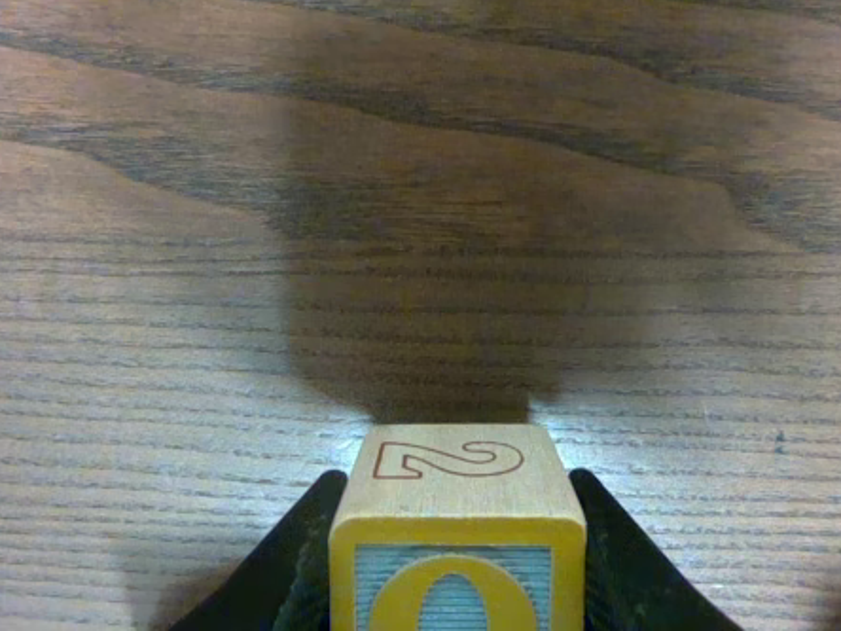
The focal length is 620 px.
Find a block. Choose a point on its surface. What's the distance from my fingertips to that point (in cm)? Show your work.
Where the fingertips would meet: pixel (440, 508), depth ≈ 9.5 cm
Block: pixel (455, 539), depth ≈ 7.2 cm
Forward = object depth - fingertip depth = 7.2 - 9.5 = -2.3 cm
Right of the fingertips ≈ 0.2 cm
Down from the fingertips ≈ -0.5 cm
Straight-line distance = √(forward² + right² + down²) = √((-2.3)² + 0.2² + (-0.5)²) = 2.4 cm
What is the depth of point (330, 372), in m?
0.111
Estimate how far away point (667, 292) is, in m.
0.108
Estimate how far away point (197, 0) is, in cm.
9.8
